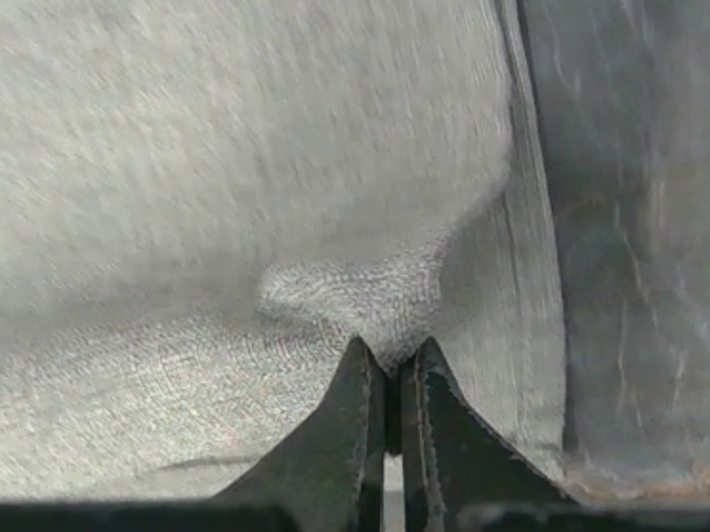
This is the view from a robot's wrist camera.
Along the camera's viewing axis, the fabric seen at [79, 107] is 18 cm out.
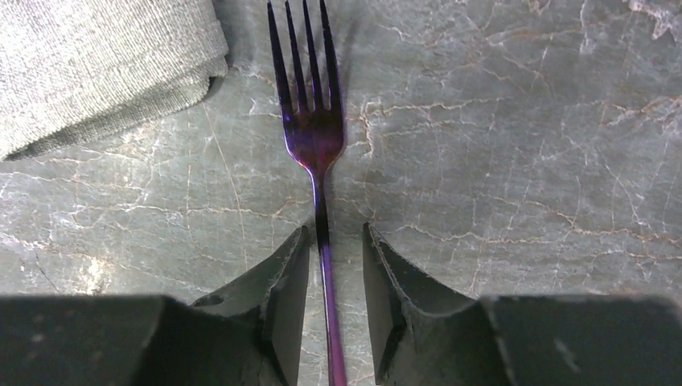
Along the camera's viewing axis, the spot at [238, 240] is 15 cm out.
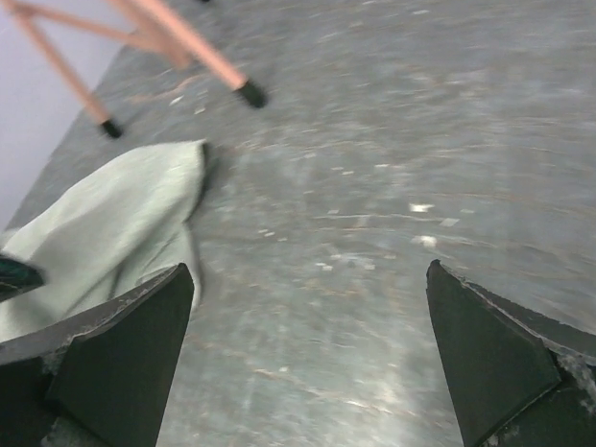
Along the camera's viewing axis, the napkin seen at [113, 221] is 36 cm out.
